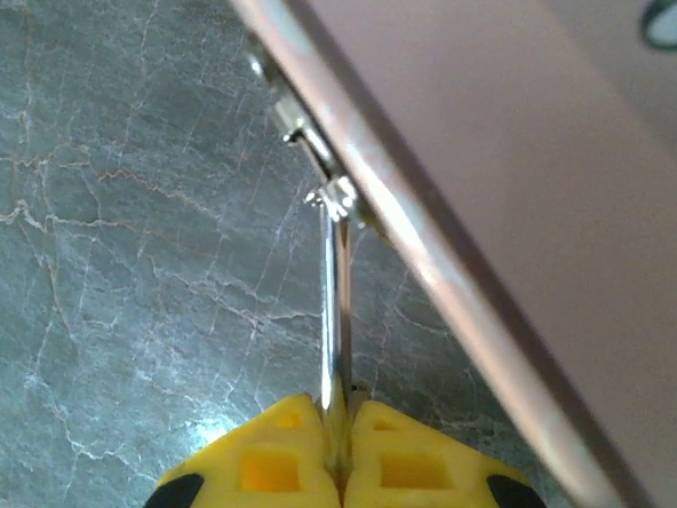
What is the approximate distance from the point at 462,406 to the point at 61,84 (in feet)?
0.496

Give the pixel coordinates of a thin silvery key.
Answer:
(335,307)

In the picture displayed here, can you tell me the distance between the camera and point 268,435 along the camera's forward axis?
0.249ft

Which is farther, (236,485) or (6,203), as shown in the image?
(6,203)

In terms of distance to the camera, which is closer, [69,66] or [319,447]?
[319,447]

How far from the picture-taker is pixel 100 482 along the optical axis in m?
0.132

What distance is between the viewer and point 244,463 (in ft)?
0.227

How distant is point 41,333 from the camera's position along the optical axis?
0.139m

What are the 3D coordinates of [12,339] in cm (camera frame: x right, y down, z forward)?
(-10.3, 2.7, 14.1)

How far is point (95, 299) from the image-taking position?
13.4 cm

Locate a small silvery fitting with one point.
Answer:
[339, 198]

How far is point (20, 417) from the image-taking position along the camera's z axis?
13.9cm

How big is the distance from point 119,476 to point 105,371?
0.102 ft

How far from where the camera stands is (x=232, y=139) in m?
0.126

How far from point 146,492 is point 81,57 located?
132mm

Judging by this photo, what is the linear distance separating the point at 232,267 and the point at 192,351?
27mm

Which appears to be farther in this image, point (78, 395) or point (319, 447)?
point (78, 395)

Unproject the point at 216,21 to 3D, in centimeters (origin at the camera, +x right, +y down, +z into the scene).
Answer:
(-3.5, -6.7, 12.8)

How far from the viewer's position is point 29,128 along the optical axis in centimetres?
14.2
